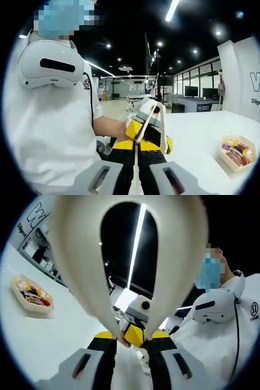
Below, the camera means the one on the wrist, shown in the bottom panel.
(1) From where the camera sits, does the surface at <148, 273> lie nearer than the surface at <140, 241>? Write 1 for yes and 0 for no.
Solution: 0
(2) Need the closer of the surface at <195, 313> and the surface at <62, 290> to the camera.
Solution: The surface at <195, 313>
(3) how far away is the surface at <124, 307> from the camera in this shot
Solution: Approximately 494 cm
(4) Need to know the nearer one: the surface at <131, 235> or the surface at <97, 346>.
Solution: The surface at <97, 346>
